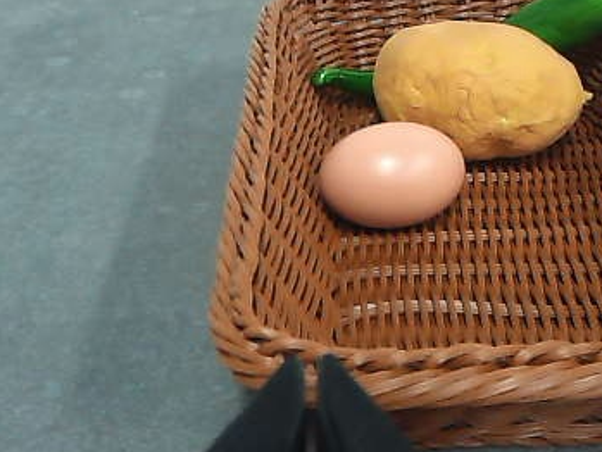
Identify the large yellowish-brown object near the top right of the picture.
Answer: It is a potato, possibly a toy one.
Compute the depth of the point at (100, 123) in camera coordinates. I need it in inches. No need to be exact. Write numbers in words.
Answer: Seventeen inches.
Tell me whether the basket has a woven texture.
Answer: Yes, the basket has a woven texture.
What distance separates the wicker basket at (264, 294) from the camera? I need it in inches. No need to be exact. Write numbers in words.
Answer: Nine inches.
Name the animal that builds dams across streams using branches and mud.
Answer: The beaver builds dams across streams using branches and mud.
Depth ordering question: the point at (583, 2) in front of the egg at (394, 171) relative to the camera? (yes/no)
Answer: No.
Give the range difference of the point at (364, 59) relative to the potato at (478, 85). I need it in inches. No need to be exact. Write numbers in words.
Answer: Four inches.
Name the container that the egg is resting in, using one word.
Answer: Basket
